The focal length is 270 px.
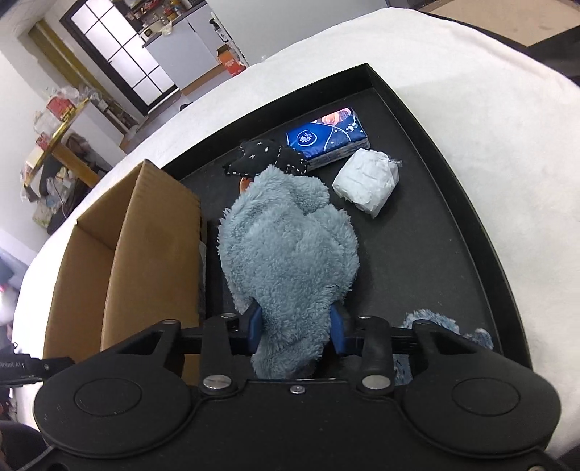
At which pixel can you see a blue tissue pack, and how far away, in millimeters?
(326, 140), 219 millimeters

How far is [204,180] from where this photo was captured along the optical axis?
0.312 m

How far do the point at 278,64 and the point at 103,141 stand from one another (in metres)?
1.604

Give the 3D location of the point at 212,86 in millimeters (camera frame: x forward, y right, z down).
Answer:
(1979, -734, -1320)

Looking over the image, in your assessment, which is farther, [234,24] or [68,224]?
[234,24]

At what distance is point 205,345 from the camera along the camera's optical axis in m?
0.073

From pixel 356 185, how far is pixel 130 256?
159 mm

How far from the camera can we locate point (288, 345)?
0.121 metres

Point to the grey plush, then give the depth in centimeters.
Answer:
(290,250), 13.0 centimeters

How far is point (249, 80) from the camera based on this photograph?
472 mm

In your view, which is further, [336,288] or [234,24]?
[234,24]

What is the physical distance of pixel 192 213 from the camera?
0.730 feet

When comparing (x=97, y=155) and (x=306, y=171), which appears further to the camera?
(x=97, y=155)

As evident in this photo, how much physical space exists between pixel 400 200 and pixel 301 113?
0.167 meters

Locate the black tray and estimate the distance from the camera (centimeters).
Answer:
(482, 232), 12.3 centimeters

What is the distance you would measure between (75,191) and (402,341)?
1632 mm

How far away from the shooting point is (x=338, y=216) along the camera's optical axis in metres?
0.147

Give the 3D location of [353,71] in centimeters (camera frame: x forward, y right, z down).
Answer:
(24.6, 6.0, -18.0)

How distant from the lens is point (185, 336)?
8.4 centimetres

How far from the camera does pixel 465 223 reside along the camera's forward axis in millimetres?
145
